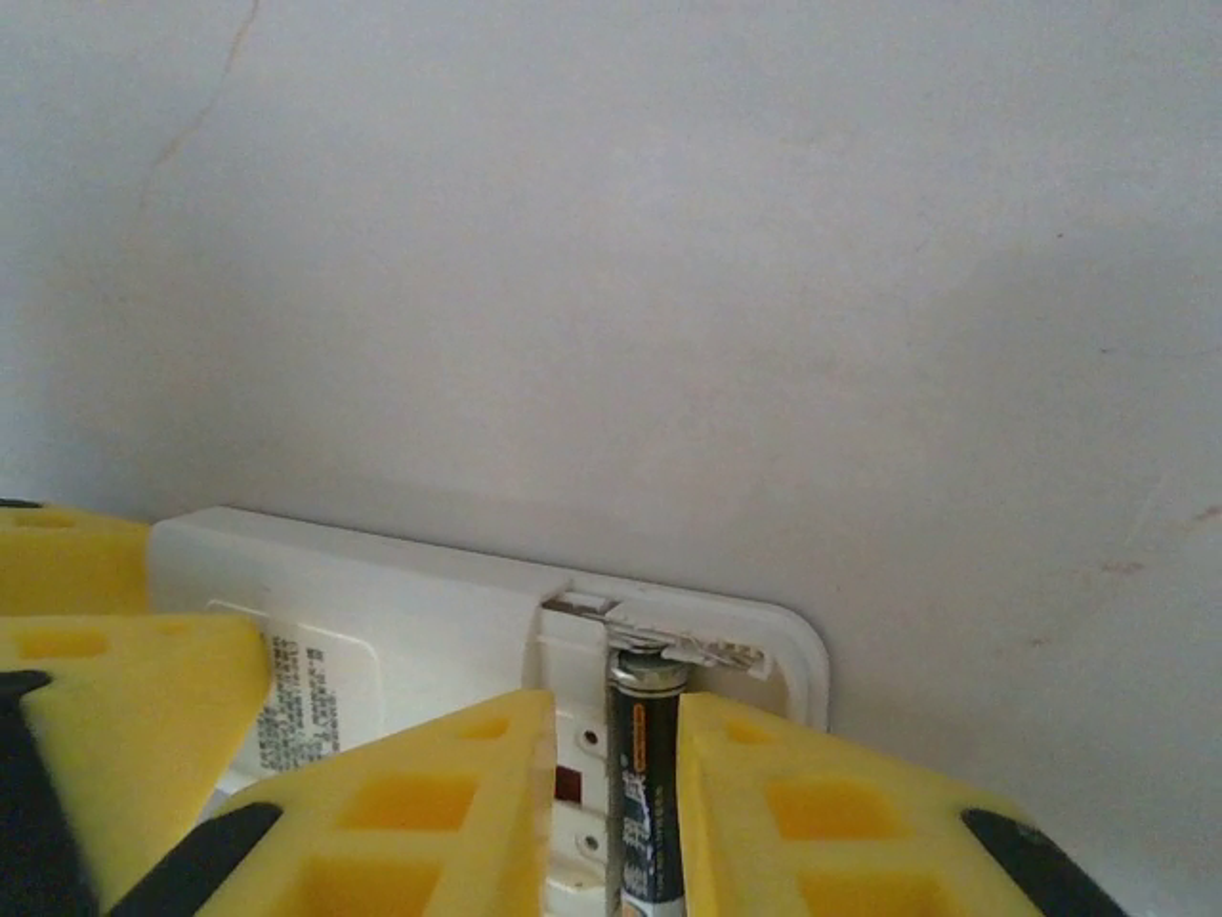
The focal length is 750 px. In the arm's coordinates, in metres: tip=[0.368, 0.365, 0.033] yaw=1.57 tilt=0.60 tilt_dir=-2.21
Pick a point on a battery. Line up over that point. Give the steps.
Battery: pixel (646, 682)
Going straight down, the gripper lands at: (620, 724)
Offset right in the image ≈ 0.004 m
Offset up in the image ≈ 0.006 m
Image right, in the arm's axes = (cos(yaw), sin(yaw)) = (cos(1.57), sin(1.57)) = (0.001, 1.000)
Image up, in the arm's axes = (-sin(yaw), cos(yaw)) = (-1.000, 0.001)
Move = offset right × image right + offset up × image up = 0.004 × (0.001, 1.000) + 0.006 × (-1.000, 0.001) = (-0.006, 0.004) m
New position = tip + move = (0.368, 0.365) + (-0.006, 0.004) = (0.362, 0.369) m
Distance to move = √((-0.006)² + 0.004²) = 0.007 m
Lined up to begin with (within 0.02 m)? 0.007 < 0.02, so yes
